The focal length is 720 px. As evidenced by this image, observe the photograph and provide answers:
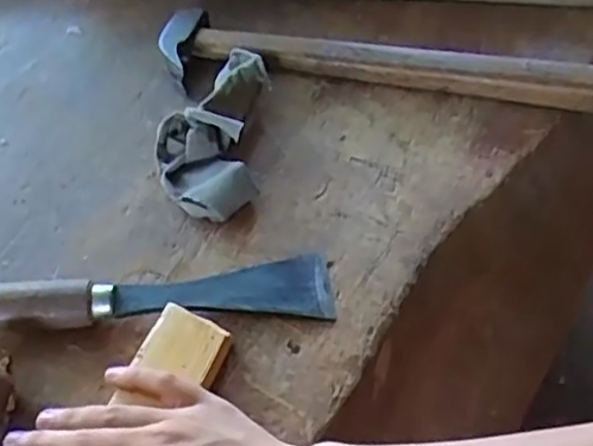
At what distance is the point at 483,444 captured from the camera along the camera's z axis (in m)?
0.368

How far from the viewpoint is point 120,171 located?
0.511 metres

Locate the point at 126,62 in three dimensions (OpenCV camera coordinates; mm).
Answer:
(-138, -130, 585)

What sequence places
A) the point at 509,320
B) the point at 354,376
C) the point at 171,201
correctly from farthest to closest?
the point at 509,320 > the point at 171,201 > the point at 354,376

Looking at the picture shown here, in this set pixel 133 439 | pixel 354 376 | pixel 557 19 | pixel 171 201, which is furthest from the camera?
pixel 557 19

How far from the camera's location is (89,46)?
0.590m

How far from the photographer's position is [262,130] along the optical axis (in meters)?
0.524

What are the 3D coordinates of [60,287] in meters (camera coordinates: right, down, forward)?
(-0.140, 0.038, 0.418)

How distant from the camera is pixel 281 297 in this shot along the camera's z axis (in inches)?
17.17

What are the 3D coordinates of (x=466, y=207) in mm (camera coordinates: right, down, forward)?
(113, -10, 480)

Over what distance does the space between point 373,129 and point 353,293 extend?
142 millimetres

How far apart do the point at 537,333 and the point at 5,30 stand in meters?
0.498

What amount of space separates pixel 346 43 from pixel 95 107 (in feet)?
0.653

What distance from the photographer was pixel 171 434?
1.139 feet

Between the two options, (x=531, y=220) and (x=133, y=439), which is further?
(x=531, y=220)

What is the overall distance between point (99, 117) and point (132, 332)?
198mm

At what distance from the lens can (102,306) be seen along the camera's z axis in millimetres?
422

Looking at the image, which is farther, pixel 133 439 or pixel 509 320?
pixel 509 320

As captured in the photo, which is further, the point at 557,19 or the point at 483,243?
the point at 557,19

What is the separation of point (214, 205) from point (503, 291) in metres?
0.222

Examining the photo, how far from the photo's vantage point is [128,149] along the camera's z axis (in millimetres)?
525

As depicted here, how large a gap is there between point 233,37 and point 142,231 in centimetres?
17.7

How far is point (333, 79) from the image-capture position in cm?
55.5
